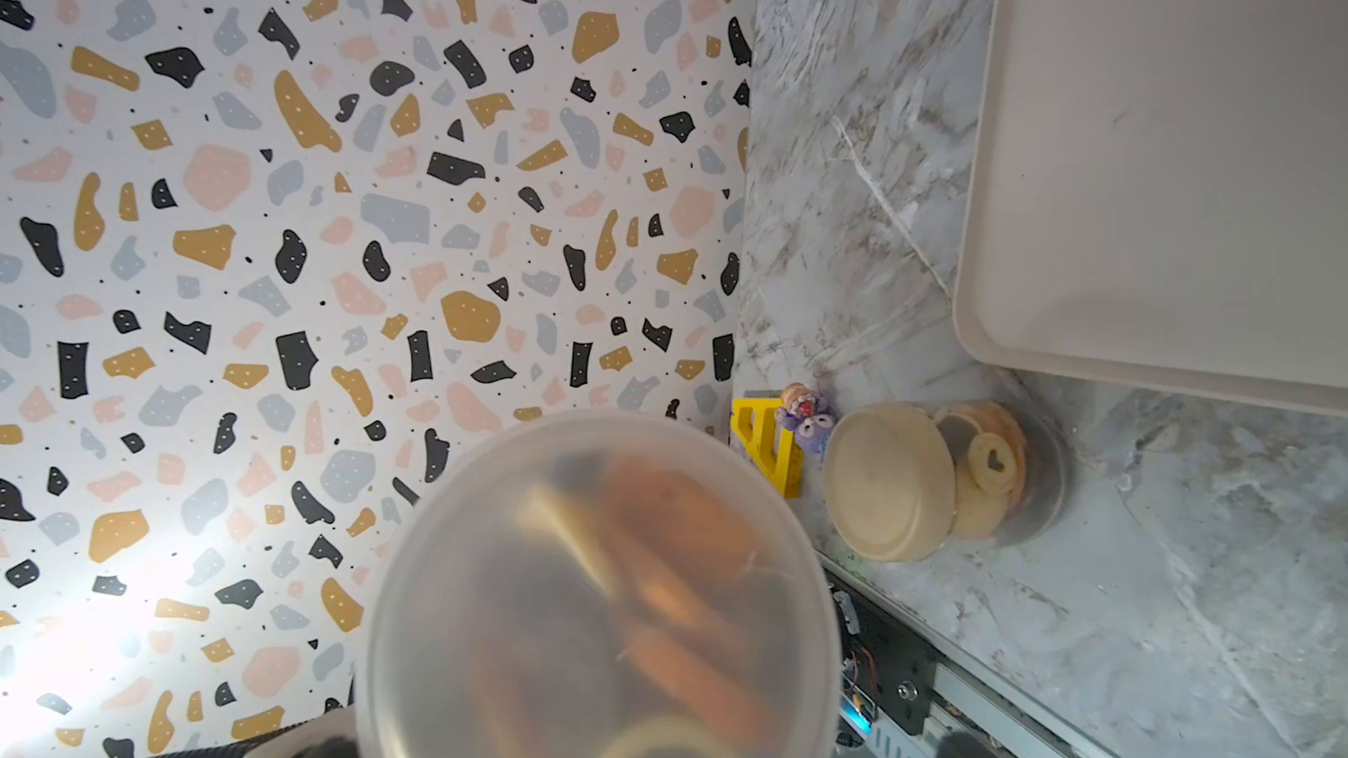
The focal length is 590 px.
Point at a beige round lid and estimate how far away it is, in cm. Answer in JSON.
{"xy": [885, 459], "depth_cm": 31.1}
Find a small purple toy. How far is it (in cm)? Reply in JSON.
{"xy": [803, 415], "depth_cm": 52.3}
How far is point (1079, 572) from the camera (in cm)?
32.8
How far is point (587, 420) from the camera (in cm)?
11.3
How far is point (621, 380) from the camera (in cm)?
74.4
